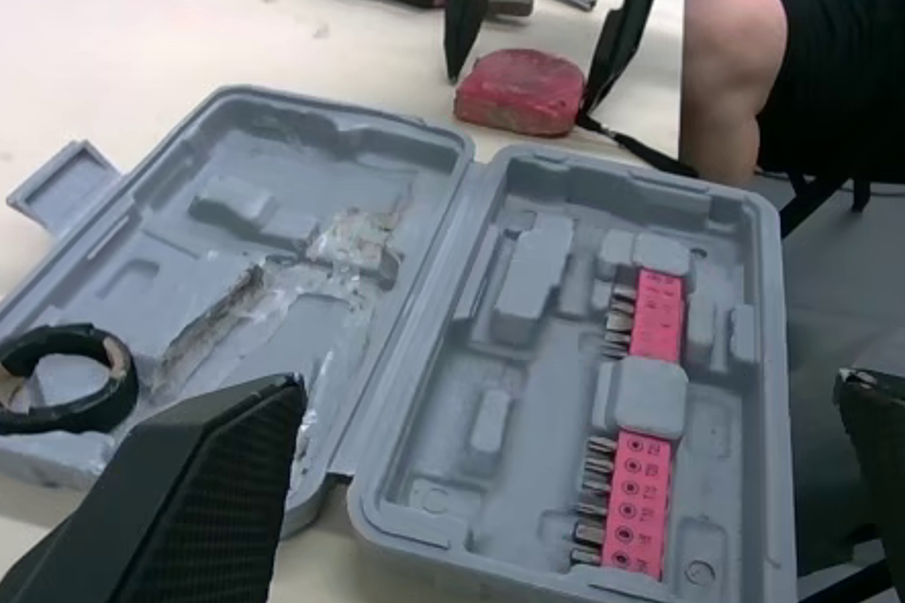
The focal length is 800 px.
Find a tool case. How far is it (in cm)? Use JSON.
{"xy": [329, 244], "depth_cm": 30.5}
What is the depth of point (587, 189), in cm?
34.0
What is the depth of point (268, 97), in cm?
35.3
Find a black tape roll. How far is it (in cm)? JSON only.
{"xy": [92, 413], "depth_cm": 22.9}
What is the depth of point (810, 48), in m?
0.849
